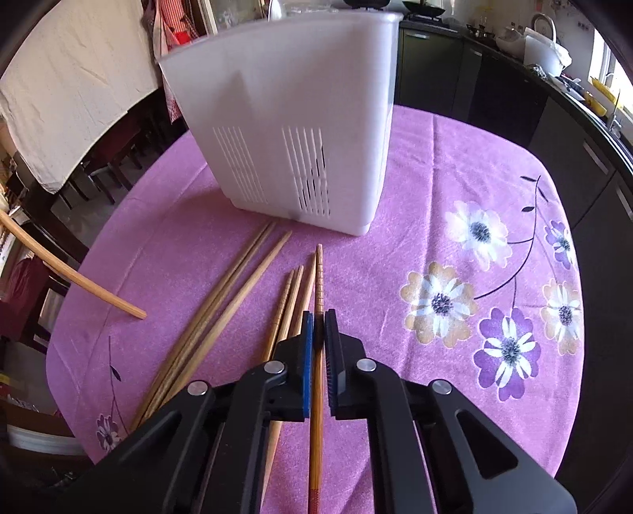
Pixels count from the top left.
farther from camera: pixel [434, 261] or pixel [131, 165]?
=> pixel [131, 165]
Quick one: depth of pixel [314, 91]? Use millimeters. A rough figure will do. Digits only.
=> 93
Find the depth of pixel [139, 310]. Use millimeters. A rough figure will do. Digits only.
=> 173
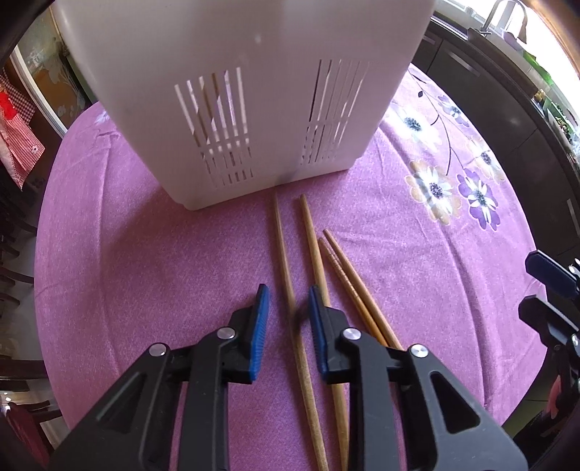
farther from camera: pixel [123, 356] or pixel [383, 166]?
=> pixel [383, 166]
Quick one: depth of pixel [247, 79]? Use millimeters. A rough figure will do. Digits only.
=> 65
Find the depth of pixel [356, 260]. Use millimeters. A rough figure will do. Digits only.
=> 139
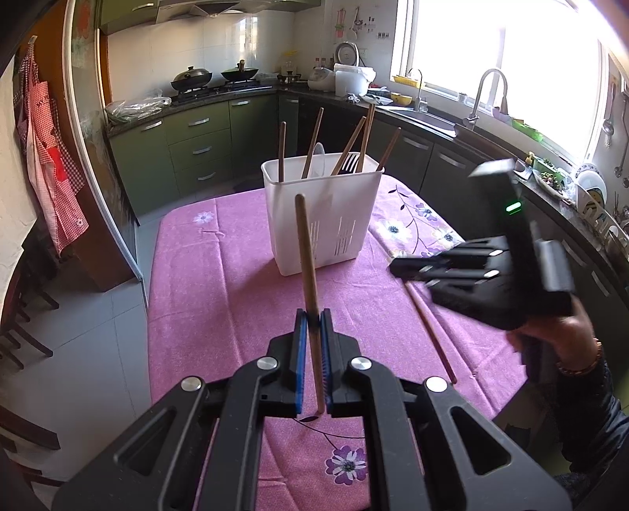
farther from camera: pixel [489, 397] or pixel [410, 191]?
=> pixel [410, 191]
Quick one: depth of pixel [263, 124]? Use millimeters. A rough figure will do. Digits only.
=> 1647
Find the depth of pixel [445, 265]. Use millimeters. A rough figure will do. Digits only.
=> 206
